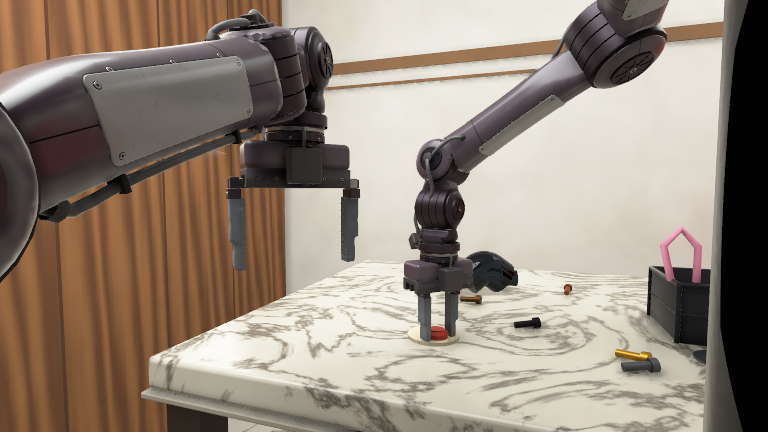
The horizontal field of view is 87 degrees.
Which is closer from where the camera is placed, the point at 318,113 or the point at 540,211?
the point at 318,113

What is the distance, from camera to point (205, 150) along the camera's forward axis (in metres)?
0.282

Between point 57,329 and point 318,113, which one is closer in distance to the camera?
point 318,113

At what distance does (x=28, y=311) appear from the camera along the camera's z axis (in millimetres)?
1191

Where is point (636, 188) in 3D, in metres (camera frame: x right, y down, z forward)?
(1.148, -0.125, 1.851)

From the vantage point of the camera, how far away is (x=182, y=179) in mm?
1717

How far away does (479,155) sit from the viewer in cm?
63.2

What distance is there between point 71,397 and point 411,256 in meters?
1.513

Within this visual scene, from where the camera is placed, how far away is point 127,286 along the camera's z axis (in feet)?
4.883

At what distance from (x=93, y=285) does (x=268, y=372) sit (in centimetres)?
114.1

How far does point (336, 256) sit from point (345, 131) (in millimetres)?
718

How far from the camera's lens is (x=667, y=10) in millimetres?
1772

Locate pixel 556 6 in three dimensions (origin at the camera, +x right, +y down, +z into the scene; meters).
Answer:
(0.810, -0.984, 1.912)

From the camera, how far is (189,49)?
264 mm

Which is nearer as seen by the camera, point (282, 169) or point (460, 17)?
point (282, 169)

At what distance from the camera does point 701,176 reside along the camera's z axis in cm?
176.8

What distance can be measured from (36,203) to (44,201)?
2.3 centimetres

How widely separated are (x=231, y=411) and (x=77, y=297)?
1090mm

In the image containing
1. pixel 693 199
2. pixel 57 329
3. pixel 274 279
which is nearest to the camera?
pixel 57 329

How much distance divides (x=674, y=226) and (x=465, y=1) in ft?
4.752

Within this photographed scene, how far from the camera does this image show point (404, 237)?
2223 millimetres

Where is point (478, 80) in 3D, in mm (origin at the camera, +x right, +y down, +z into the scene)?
(475, -681, 2047)

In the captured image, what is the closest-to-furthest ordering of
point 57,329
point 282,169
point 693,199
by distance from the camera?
point 282,169 → point 57,329 → point 693,199
